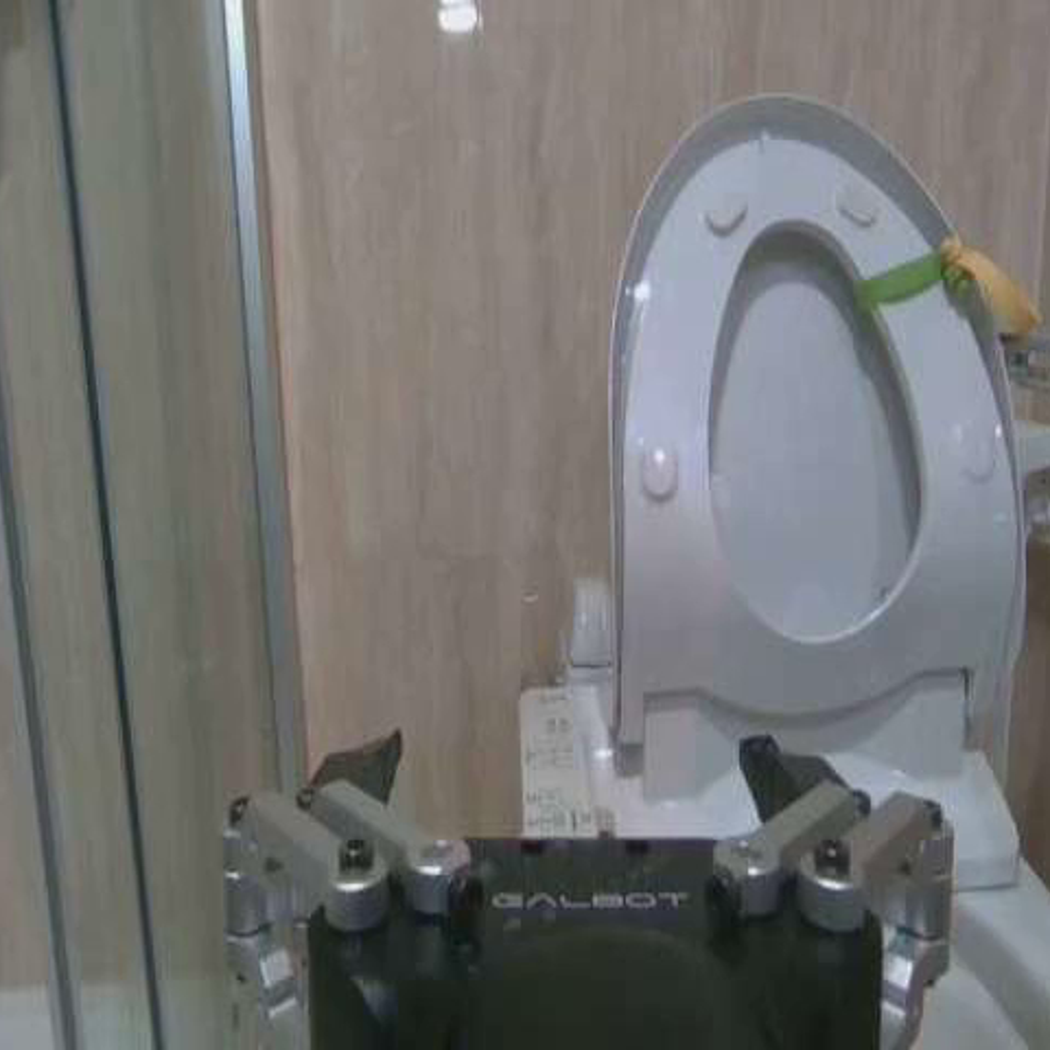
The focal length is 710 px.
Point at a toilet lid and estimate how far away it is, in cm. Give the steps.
Position in the image: (817, 537)
Edge pixels: (612, 421), (1008, 411)
Size in the image = √((1008 − 612)² + (421 − 411)²) = 396 px
True size ≈ 35.9 cm
Distance = focal length × true size / size in the image = 710 × 35.9 / 396 = 64.4 cm
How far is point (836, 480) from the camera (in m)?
0.701
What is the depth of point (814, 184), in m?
0.666
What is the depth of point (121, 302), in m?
0.634
